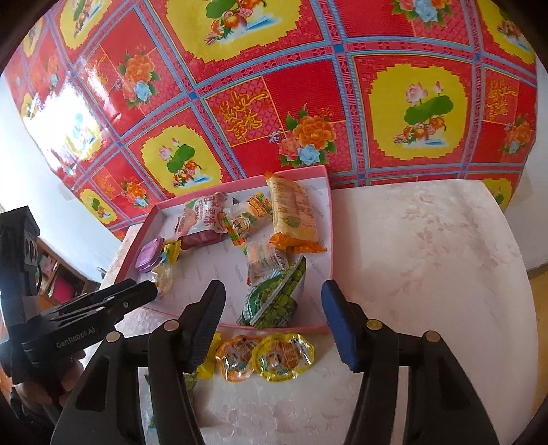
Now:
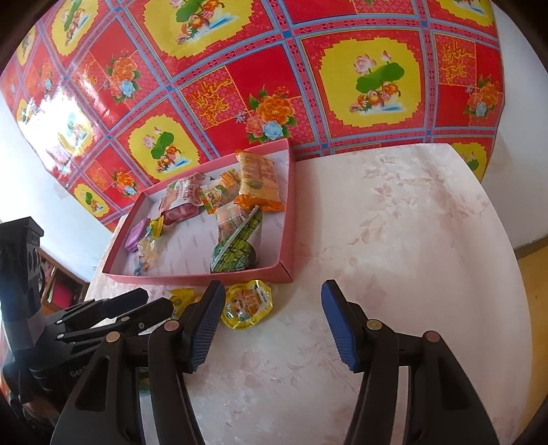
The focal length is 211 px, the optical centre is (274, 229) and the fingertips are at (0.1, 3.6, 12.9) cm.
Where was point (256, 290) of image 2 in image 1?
[295, 345]
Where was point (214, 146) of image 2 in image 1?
[240, 165]
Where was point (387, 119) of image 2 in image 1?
[428, 153]
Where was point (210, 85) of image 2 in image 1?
[241, 97]
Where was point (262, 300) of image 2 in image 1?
[302, 355]
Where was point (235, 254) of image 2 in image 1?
[278, 311]
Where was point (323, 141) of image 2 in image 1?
[361, 171]
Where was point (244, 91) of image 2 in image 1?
[281, 109]
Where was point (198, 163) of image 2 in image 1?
[221, 181]
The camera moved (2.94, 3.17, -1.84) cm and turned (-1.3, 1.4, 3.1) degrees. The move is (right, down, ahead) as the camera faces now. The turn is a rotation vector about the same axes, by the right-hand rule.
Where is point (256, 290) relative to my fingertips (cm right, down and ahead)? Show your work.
Same point in image 1: (295, 345)
Lens distortion: too large to triangulate
Depth ~ 15.3 cm
Right of the camera ~ -1.4 cm
Down from the camera ~ 4.6 cm
Offset = (right, down, depth) - fingertips = (-1.4, 4.6, 15.3) - (0.1, 3.6, 12.9) = (-1.5, 1.0, 2.4) cm
Would closing now pinch that exact spot? no
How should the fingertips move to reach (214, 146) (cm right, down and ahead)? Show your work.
Same point in image 1: (240, 165)
Lens distortion: too large to triangulate
Depth ~ 25.7 cm
Right of the camera ~ -8.0 cm
Down from the camera ~ -11.1 cm
Offset = (right, down, depth) - fingertips = (-8.0, -11.1, 25.7) - (0.1, 3.6, 12.9) = (-8.1, -14.7, 12.8) cm
Would closing now pinch that exact spot? no
